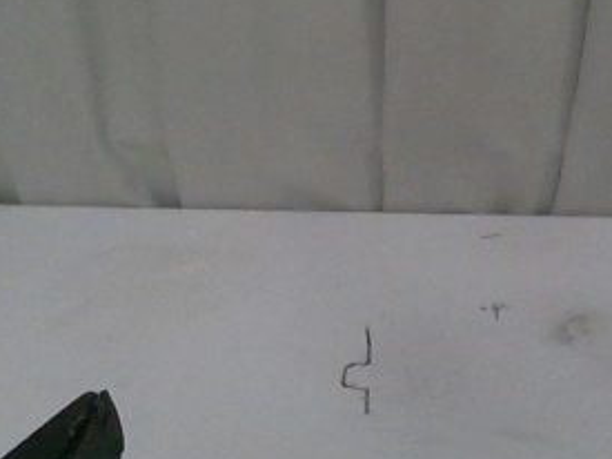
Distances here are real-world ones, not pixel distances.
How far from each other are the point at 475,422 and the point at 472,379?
0.033m

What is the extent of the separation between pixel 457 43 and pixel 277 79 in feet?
0.377

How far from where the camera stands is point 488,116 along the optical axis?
0.564 meters

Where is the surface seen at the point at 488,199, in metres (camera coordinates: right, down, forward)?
(0.128, -0.021, 0.611)

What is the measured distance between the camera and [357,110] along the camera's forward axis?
57.2 centimetres

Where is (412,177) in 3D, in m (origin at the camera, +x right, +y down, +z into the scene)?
(0.074, -0.036, 0.603)

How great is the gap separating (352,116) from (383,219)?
8.3 cm

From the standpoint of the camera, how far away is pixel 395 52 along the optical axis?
0.539m

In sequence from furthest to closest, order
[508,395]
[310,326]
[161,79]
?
[161,79] → [310,326] → [508,395]

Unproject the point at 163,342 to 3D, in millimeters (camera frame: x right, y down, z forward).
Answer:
(-81, 65, 523)

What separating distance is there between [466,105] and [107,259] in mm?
255

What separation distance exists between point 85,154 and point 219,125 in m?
0.099

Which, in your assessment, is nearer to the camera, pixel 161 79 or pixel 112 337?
pixel 112 337

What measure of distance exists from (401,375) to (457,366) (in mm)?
32

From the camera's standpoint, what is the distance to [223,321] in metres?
0.535

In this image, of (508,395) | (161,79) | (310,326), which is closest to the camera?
(508,395)

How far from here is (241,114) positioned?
581 mm

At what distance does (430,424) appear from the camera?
0.455 metres

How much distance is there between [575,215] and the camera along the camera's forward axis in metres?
0.611

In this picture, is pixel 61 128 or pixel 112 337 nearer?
pixel 112 337

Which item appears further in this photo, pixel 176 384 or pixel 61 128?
pixel 61 128

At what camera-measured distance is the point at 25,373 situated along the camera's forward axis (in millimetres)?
508

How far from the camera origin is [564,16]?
51.4 cm
